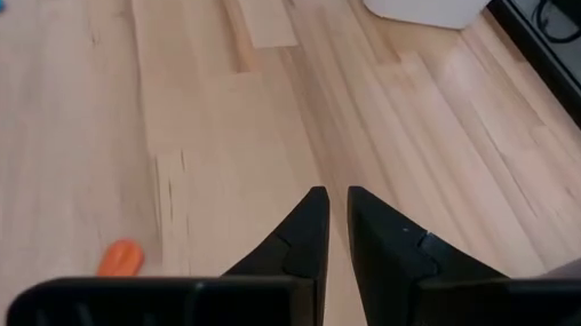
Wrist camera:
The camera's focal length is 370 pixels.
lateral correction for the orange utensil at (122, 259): Left 115 mm.
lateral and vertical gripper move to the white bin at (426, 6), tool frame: Right 107 mm, up 47 mm.
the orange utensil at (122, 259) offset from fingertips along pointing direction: 74 mm.
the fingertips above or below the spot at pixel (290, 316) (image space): Above.
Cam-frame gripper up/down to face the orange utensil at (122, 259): Down.
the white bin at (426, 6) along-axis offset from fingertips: 294 mm.
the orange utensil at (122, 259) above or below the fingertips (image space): Below.
